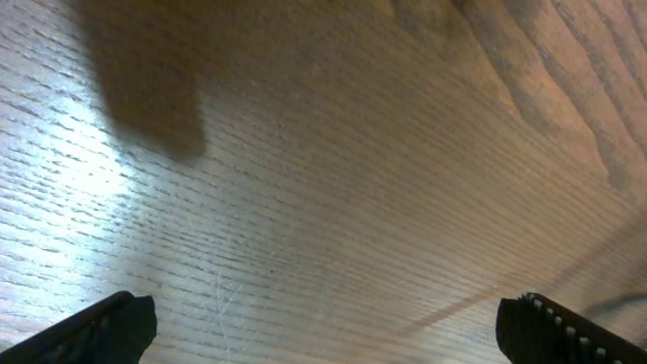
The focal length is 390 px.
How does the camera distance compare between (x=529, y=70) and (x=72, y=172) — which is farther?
(x=529, y=70)

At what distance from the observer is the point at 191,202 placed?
14.3 cm

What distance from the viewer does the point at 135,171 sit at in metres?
0.132

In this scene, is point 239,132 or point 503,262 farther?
point 503,262

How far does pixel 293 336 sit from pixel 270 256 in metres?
0.054

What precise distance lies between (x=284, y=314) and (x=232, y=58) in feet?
0.396

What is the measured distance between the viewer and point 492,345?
25.7cm

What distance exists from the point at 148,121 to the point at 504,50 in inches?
5.29

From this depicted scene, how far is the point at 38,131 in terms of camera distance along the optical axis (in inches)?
4.64

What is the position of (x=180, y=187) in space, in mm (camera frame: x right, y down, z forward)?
(-51, 2, 139)

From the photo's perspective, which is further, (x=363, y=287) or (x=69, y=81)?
(x=363, y=287)

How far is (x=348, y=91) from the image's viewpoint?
0.459ft

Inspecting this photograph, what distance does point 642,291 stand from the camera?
11.11 inches

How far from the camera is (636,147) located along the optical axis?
0.202 m

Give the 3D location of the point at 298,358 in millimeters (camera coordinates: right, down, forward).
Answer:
(-13, 93, 203)

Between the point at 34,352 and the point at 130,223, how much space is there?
0.080 metres

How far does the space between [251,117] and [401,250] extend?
9.9cm

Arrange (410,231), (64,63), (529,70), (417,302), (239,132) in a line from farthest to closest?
(417,302) > (410,231) > (529,70) > (239,132) > (64,63)

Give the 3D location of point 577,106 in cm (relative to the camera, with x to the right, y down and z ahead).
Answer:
(11.8, -3.5, 17.5)

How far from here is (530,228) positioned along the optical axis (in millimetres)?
208

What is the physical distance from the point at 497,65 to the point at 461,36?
0.022 m

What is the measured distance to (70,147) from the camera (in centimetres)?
12.3

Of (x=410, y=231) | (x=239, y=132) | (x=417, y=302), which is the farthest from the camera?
(x=417, y=302)
